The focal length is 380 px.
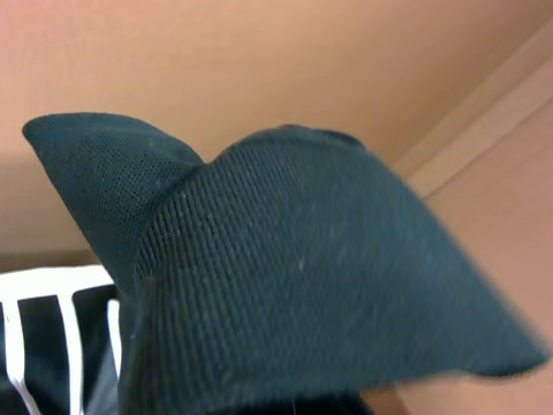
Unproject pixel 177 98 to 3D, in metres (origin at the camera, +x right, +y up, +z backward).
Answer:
(-0.061, 0.067, -0.228)

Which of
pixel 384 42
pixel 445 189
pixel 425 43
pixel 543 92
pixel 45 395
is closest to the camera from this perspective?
pixel 45 395

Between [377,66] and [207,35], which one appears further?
[377,66]

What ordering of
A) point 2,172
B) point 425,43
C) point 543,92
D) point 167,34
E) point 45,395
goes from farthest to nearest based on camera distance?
point 543,92
point 425,43
point 2,172
point 167,34
point 45,395

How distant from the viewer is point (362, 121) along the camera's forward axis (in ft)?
1.13

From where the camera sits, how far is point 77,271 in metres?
0.22

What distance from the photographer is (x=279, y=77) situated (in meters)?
0.25

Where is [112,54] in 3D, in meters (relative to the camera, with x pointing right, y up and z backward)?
(-0.085, 0.079, -0.188)

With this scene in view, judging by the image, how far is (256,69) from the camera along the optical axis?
239mm

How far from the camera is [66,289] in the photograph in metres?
0.20

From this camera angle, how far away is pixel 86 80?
0.633 feet

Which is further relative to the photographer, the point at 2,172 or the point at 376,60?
the point at 376,60

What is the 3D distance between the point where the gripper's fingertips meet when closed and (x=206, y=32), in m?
0.17

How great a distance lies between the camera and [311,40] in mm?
244

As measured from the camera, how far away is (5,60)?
168 mm

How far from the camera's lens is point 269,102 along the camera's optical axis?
266 mm

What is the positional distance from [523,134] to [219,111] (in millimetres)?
332

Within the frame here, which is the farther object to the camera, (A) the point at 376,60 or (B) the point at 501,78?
(B) the point at 501,78

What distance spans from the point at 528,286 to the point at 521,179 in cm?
11.5

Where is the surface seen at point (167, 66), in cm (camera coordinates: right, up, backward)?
(-6.2, 8.0, -20.8)

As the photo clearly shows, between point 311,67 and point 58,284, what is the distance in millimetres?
212

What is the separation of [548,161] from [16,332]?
0.47 metres

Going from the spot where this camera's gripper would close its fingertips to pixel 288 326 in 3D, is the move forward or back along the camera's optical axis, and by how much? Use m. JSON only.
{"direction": "back", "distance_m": 0.029}

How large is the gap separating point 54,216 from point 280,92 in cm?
18.5

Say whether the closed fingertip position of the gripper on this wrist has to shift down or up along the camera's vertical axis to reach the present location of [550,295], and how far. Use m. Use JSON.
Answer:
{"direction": "down", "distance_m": 0.057}

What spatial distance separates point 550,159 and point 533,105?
5.7cm

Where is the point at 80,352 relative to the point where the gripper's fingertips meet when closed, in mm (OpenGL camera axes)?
(-99, -43, -98)
